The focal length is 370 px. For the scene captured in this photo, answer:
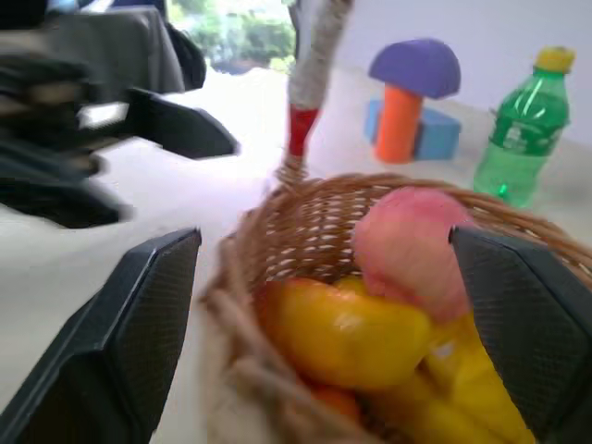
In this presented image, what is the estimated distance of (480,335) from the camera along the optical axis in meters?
0.087

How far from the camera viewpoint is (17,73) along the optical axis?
0.501ft

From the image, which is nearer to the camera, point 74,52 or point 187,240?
point 187,240

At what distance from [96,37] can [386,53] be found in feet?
1.072

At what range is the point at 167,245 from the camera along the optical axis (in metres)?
0.082

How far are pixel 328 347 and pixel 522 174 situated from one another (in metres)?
0.326

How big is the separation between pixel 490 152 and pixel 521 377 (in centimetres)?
37.8

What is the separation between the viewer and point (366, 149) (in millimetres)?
513

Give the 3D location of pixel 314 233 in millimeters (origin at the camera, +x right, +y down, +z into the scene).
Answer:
(16, 8, 244)

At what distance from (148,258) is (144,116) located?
152 mm

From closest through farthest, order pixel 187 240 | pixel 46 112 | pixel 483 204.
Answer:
pixel 187 240 < pixel 46 112 < pixel 483 204

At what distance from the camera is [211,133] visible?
19.3 cm

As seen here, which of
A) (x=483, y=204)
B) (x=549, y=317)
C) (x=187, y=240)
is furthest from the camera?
(x=483, y=204)

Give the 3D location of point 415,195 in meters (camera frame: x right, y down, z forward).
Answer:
(0.068, -0.014, 0.200)

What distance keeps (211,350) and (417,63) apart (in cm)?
38.6

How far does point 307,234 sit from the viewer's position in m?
0.241

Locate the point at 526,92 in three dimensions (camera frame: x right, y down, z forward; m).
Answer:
(0.227, -0.123, 0.351)

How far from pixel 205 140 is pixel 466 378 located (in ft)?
0.590

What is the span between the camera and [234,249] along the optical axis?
168 millimetres

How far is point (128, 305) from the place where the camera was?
0.062 meters

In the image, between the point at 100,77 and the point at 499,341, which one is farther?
the point at 100,77

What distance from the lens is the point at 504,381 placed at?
76 millimetres
